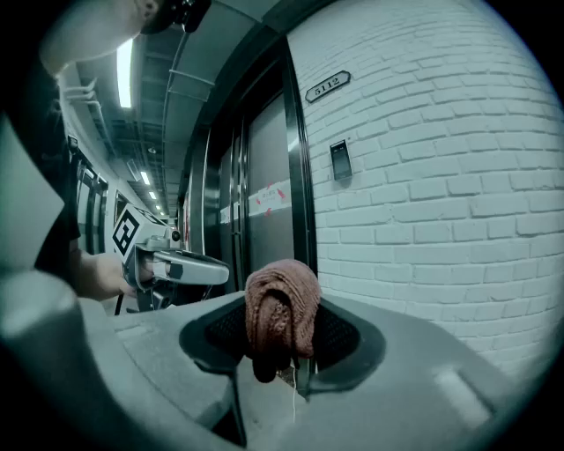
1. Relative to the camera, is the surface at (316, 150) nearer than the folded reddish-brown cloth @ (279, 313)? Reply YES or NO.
NO
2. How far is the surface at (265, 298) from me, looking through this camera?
0.066 m
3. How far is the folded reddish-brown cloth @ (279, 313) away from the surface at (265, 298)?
0.012 m
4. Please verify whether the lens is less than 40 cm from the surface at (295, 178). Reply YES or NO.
NO
